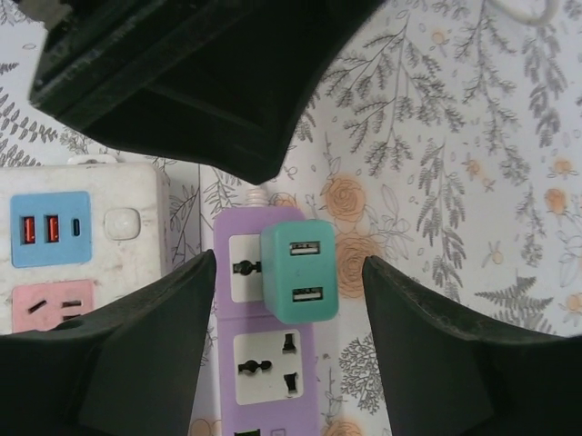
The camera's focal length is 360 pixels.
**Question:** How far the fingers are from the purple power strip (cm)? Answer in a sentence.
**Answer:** Measured at the fingertips, my distance to the purple power strip is 8.6 cm.

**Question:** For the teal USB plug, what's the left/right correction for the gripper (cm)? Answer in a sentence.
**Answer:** The TCP must translate sideways to align with the teal USB plug, by 0.4 cm to the right.

